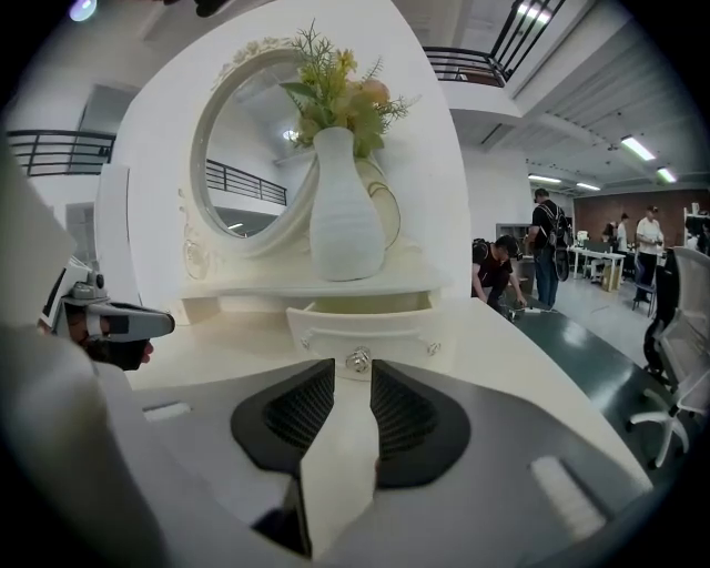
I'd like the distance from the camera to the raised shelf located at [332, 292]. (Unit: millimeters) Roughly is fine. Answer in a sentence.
I'd estimate 217 millimetres.
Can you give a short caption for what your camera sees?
Gripper facing a vanity with flowers
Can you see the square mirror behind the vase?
The mirror is rounded, not square.
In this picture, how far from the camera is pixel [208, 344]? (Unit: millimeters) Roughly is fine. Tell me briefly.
About 271 millimetres.
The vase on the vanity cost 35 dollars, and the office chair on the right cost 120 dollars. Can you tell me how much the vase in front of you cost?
The vase cost 35 dollars.
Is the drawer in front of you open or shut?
Partly open
